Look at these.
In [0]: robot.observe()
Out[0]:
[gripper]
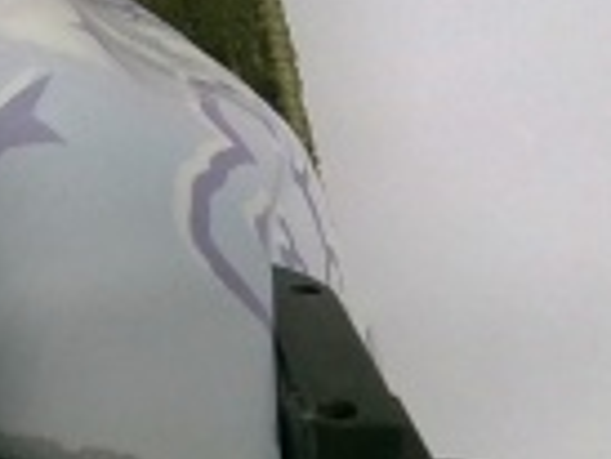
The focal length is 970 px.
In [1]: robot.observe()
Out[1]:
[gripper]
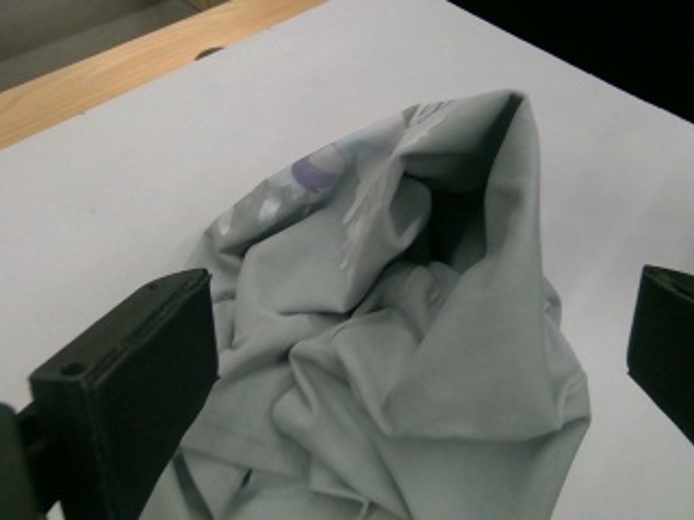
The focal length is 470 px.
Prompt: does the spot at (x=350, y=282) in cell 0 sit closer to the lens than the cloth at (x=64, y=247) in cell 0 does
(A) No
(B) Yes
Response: A

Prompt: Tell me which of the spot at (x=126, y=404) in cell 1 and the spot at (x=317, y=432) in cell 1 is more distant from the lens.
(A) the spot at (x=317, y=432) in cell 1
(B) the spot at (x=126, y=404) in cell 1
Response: A

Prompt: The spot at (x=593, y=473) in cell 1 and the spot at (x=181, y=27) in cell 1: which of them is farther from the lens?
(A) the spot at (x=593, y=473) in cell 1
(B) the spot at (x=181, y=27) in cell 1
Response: B

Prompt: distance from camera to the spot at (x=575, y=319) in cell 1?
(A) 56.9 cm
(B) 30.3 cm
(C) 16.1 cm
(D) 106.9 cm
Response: B

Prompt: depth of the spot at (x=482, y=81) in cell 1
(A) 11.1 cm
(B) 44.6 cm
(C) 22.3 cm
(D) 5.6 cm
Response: B

